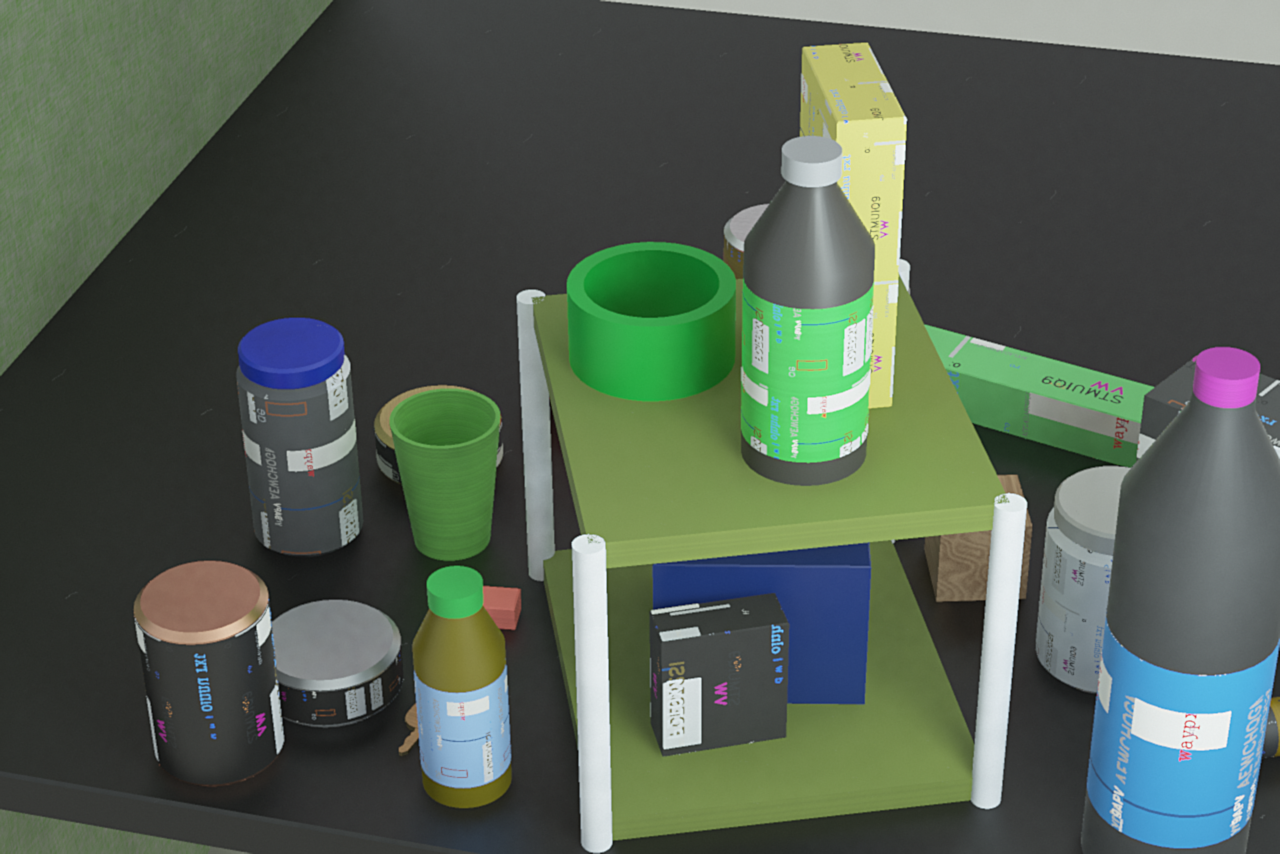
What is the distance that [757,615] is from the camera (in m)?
1.40

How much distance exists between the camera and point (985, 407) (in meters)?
1.73

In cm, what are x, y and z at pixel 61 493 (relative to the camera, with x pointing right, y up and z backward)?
(-38.5, -4.4, -168.2)

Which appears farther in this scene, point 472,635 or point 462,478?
point 462,478

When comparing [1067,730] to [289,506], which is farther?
[289,506]

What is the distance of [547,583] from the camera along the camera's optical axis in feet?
5.14

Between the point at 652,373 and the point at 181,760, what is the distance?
0.34 meters

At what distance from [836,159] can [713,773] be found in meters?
0.37

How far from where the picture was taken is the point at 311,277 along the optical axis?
192.1 centimetres

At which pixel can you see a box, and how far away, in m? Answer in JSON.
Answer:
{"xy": [718, 674], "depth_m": 1.402}

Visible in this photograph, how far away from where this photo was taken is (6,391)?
5.872ft

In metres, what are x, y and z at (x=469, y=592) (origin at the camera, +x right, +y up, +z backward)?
(-0.091, -0.089, -1.355)

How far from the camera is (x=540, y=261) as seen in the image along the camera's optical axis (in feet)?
6.36

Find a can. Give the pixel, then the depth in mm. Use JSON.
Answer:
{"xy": [336, 662], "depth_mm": 1471}

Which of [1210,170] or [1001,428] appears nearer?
[1001,428]

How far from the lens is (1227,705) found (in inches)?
50.17

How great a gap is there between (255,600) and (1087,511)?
474 mm

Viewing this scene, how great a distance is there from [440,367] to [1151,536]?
70.4 cm

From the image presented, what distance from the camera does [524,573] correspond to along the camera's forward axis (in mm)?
1601
